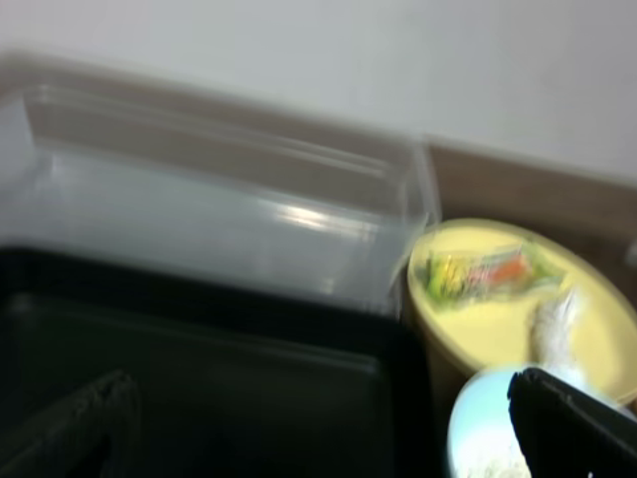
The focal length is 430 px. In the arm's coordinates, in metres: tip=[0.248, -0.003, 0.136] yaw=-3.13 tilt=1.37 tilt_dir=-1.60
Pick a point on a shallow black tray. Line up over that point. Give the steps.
Shallow black tray: at (283, 383)
Where the gripper would land: below the picture
Error right in the picture ≈ 0.007 m
Error up in the picture ≈ 0.099 m
Picture right, in the arm's axes = (cos(yaw), sin(yaw)) = (cos(-3.13), sin(-3.13)) = (-1.000, -0.012)
Picture up, in the arm's axes = (-sin(yaw), cos(yaw)) = (0.012, -1.000)
Move = error right · picture right + error up · picture up = 0.007 · (-1.000, -0.012) + 0.099 · (0.012, -1.000) = (-0.006, -0.099) m
Goal = tip + move = (0.248, -0.003) + (-0.006, -0.099) = (0.242, -0.102) m
Length of the move = √((-0.006)² + (-0.099)²) = 0.099 m
Lined up before moving (within 0.02 m)? 0.099 ≥ 0.02, so no
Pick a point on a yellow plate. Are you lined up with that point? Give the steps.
Yellow plate: at (481, 331)
Where the gripper would land: below the picture
Error right in the picture ≈ 0.154 m
Error up in the picture ≈ 0.162 m
Picture right, in the arm's axes = (cos(yaw), sin(yaw)) = (cos(-3.13), sin(-3.13)) = (-1.000, -0.012)
Picture up, in the arm's axes = (-sin(yaw), cos(yaw)) = (0.012, -1.000)
Move = error right · picture right + error up · picture up = 0.154 · (-1.000, -0.012) + 0.162 · (0.012, -1.000) = (-0.152, -0.164) m
Goal = tip + move = (0.248, -0.003) + (-0.152, -0.164) = (0.096, -0.167) m
Length of the move = √((-0.152)² + (-0.164)²) = 0.224 m
Lined up (within 0.02 m)? 0.224 ≥ 0.02, so no
